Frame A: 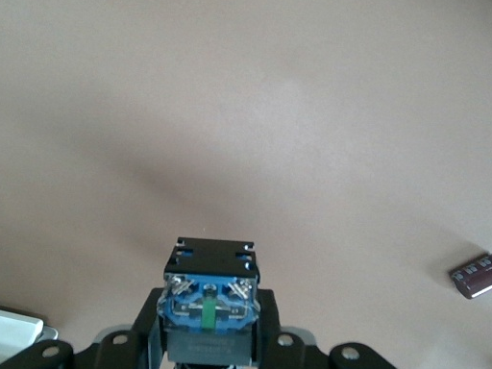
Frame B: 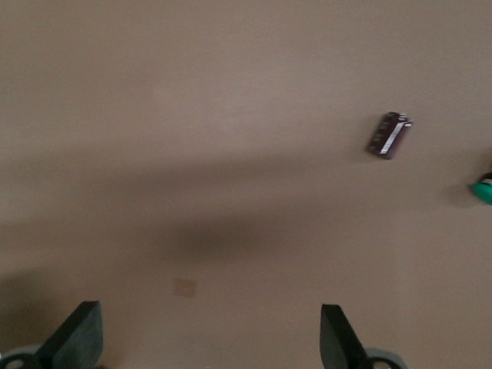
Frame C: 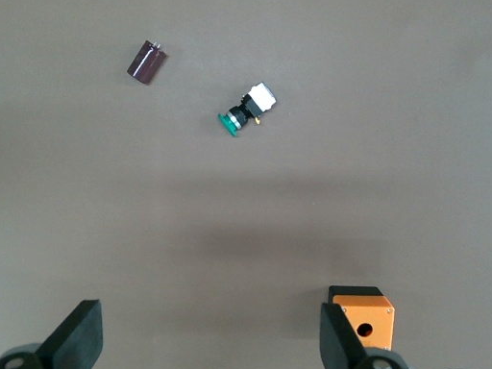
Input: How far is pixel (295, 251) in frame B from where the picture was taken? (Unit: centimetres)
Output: 47.7 cm or so.
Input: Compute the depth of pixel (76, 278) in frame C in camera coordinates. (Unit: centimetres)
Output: It's 57.3 cm away.
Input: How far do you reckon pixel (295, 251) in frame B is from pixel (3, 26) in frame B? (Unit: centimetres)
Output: Roughly 45.1 cm.
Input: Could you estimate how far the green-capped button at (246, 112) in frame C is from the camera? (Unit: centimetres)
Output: Its depth is about 50.5 cm.
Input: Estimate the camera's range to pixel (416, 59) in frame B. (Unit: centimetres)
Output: About 44.4 cm.
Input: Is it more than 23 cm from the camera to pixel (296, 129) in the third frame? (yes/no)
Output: Yes
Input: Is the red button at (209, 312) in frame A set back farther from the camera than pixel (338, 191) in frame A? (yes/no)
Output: No
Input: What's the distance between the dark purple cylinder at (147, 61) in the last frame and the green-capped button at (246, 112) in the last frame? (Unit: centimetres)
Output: I get 14.9 cm.
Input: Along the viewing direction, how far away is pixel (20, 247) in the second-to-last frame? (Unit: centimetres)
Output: It's roughly 47.3 cm from the lens.
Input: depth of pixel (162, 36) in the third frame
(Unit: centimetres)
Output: I'd say 50.7 cm.
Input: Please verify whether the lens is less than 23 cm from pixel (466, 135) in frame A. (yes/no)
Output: No
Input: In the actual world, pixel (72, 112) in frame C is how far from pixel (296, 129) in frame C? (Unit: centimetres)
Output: Estimated: 32.2 cm.
